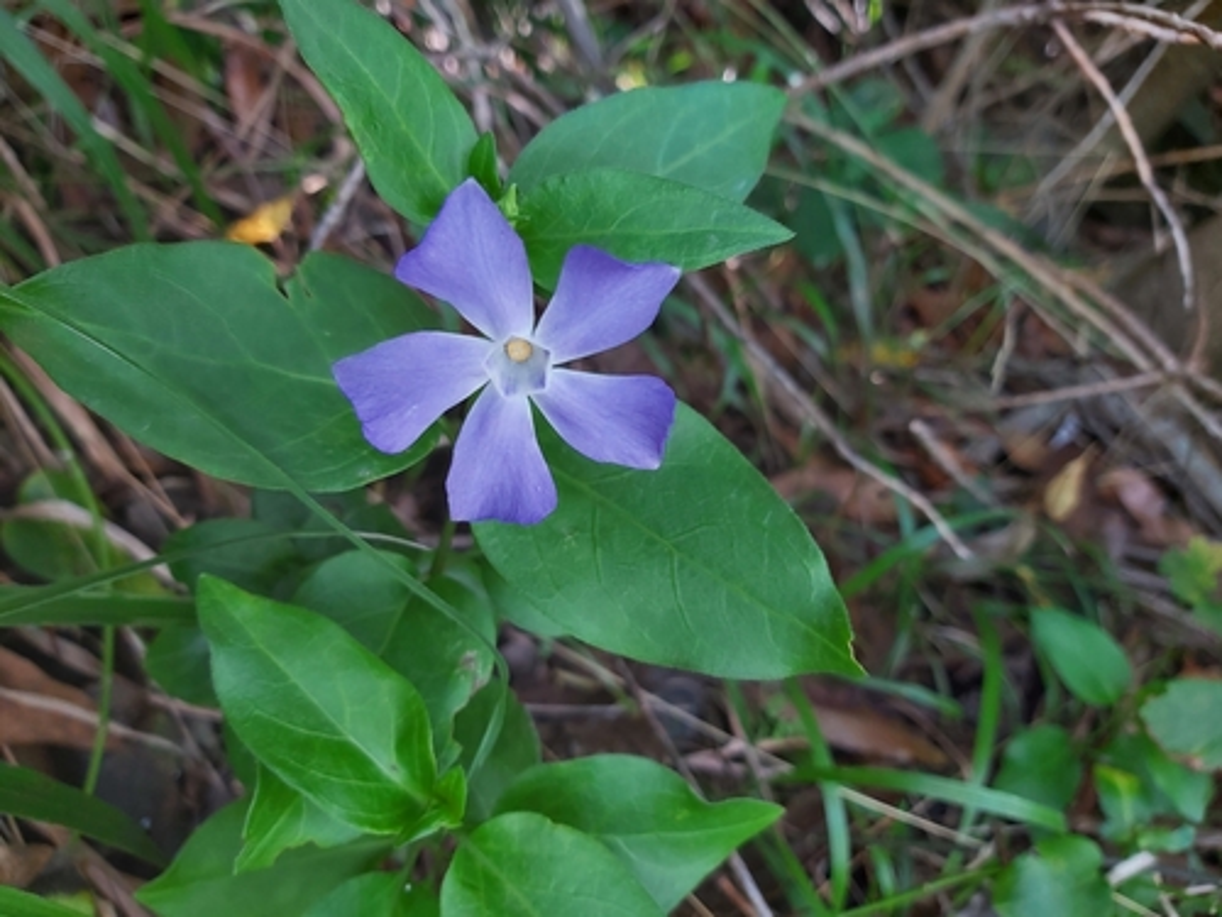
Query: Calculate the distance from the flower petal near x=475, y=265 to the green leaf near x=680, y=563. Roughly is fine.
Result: approximately 47 mm
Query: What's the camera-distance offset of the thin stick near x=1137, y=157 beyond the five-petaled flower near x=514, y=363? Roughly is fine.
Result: approximately 63 mm
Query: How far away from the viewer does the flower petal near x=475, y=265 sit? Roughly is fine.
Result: approximately 214 mm
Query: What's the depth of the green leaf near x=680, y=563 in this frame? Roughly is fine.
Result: approximately 223 mm
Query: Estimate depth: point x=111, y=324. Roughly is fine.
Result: approximately 217 mm
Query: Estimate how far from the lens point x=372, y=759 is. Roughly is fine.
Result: approximately 223 mm
